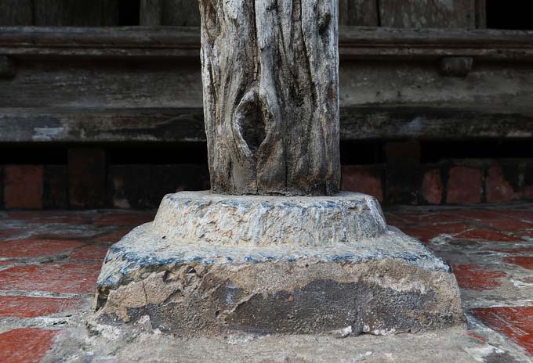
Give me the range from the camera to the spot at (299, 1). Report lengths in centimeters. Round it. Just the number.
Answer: 90
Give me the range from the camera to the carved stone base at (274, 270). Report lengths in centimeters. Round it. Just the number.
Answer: 83
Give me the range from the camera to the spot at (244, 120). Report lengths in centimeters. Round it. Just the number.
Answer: 92
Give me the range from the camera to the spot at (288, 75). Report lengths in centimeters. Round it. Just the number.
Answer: 92
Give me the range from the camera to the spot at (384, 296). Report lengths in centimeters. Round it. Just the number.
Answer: 84
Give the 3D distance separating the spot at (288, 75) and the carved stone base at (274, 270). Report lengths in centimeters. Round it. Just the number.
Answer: 26
